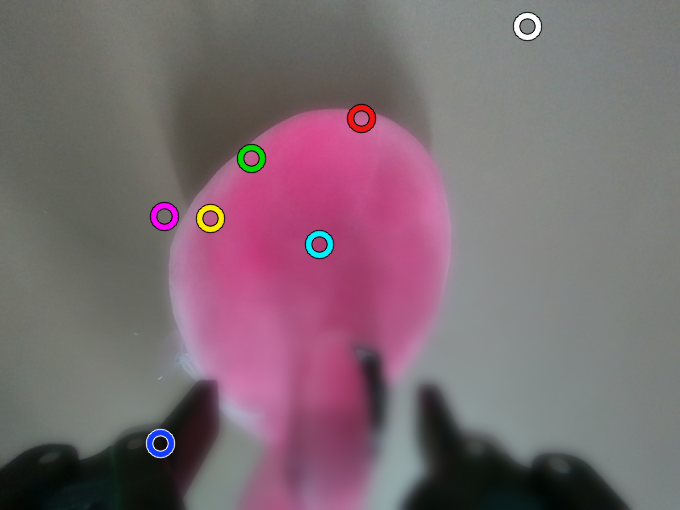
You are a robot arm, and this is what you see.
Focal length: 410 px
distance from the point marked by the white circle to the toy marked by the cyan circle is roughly 148 mm
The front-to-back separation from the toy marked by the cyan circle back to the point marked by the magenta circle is 114 mm.
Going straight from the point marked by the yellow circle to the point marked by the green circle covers 31 mm.
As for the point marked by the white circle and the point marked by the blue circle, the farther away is the point marked by the white circle.
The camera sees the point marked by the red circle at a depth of 182 mm.
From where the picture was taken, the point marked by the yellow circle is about 175 mm away.
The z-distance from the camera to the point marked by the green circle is 178 mm.
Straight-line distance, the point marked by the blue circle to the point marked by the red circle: 145 mm.
